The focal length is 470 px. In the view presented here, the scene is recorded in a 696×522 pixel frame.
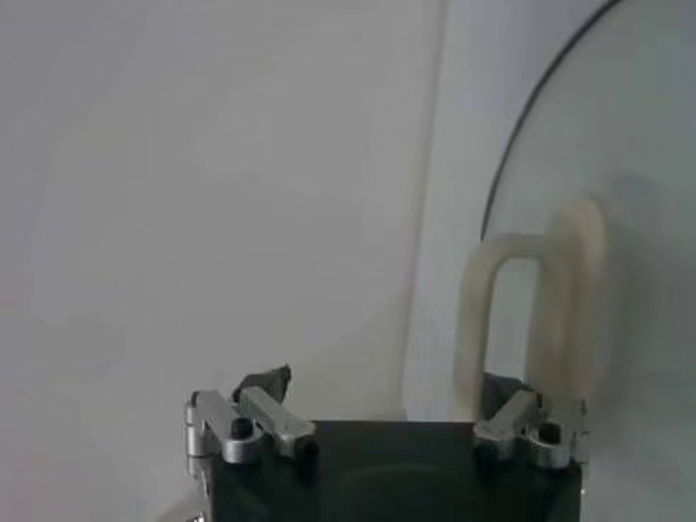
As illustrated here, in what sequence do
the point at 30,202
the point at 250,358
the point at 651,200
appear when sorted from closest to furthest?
the point at 651,200 < the point at 30,202 < the point at 250,358

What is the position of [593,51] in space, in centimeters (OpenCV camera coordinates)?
(10.8, -9.2, 20.0)

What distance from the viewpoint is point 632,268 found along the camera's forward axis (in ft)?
0.59

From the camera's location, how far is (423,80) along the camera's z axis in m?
0.42

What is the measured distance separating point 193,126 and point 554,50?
304mm

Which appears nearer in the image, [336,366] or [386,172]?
[386,172]

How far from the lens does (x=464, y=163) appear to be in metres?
0.35

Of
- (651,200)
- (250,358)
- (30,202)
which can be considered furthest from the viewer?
(250,358)

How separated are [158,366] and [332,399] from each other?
7.53 inches

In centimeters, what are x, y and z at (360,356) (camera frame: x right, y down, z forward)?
(1.5, 10.6, 51.9)

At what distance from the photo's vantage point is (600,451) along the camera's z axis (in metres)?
0.19

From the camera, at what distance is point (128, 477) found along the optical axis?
53.6 cm

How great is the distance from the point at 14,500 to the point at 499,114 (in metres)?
0.63

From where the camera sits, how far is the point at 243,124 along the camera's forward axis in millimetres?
421

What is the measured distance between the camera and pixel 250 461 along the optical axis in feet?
0.47

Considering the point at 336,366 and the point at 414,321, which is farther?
the point at 336,366

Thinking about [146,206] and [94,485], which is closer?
[146,206]

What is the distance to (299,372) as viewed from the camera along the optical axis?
517 mm

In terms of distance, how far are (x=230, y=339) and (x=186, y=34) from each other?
0.947 ft

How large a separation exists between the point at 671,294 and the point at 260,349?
40.9 cm

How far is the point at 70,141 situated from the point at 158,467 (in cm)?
36.2

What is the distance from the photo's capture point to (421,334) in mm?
450

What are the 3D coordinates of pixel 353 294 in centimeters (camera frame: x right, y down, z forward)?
(0.6, 3.5, 49.1)
